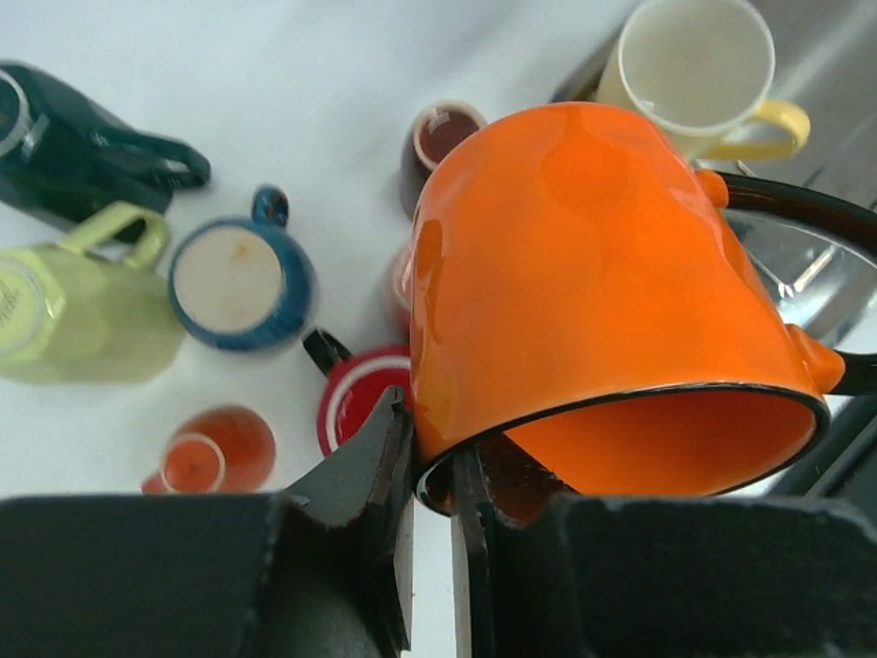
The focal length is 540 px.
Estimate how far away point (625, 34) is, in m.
0.278
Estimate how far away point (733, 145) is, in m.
0.313
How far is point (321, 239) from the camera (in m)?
0.372
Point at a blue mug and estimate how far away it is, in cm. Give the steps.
Position in the image: (241, 280)
Endpoints: (172, 302), (303, 253)
Apparent size = sqrt((303 - 172)**2 + (302 - 253)**2) = 140 px
Physical size ~ 7.9 cm
Distance = focal length * physical size / apparent size = 540 * 7.9 / 140 = 30.5 cm
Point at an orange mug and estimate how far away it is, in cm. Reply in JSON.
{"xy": [595, 318], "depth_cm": 9.6}
